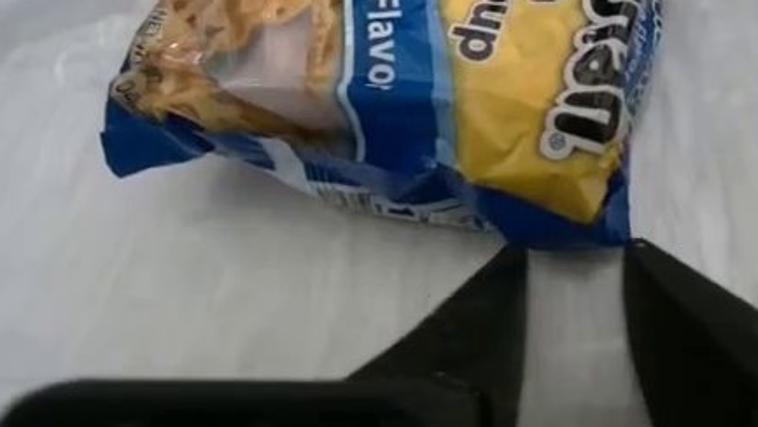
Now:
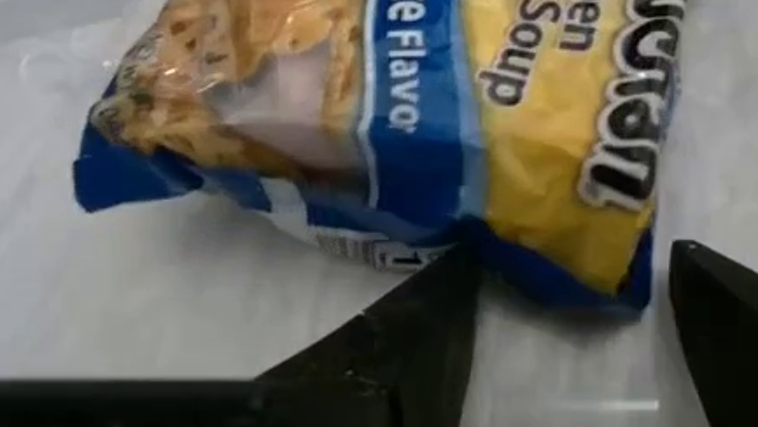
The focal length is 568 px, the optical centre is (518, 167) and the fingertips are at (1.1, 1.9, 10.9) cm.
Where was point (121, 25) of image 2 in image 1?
[138, 14]
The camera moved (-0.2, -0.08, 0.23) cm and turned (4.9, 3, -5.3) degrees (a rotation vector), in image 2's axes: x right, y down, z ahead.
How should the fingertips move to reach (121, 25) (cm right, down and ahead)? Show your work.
In image 1: (138, 14)
Lens distortion: small
Corrected for the turn = (138, 14) rotated by (-4.9, -3, 5.3) degrees = (117, 24)
Disparity in x = 117 - 121 = -4 px, too small to triangulate
Estimated depth ≈ 14.8 cm
Right of the camera ≈ -10.5 cm
Down from the camera ≈ -3.8 cm
Offset = (right, down, depth) - fingertips = (-10.5, -3.8, 14.8) - (1.1, 1.9, 10.9) = (-11.6, -5.7, 3.9) cm
If I closed now, would that point be between the fingertips? no
